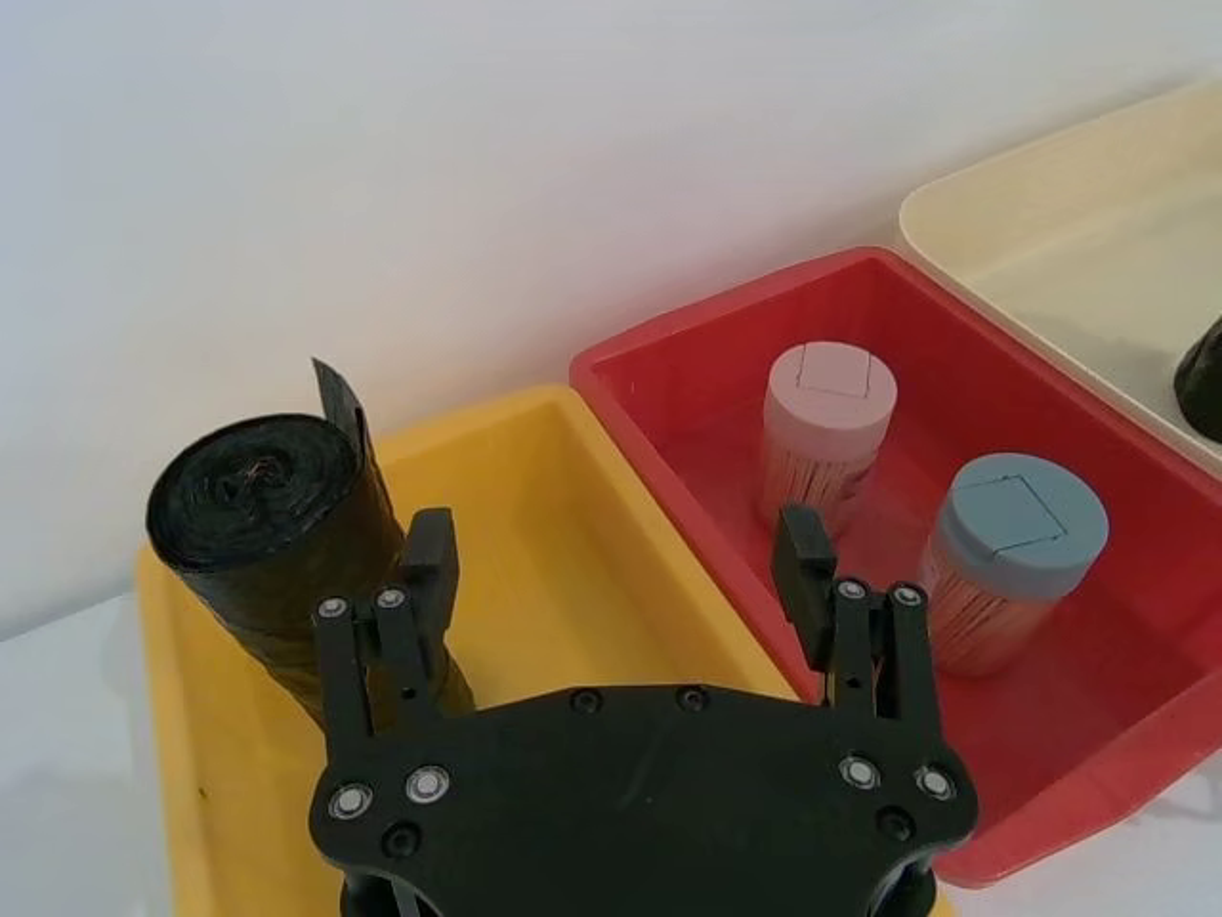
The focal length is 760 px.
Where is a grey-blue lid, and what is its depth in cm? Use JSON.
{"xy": [1020, 520], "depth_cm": 24.1}
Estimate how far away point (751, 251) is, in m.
0.390
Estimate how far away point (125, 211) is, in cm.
24.4
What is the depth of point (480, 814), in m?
0.100
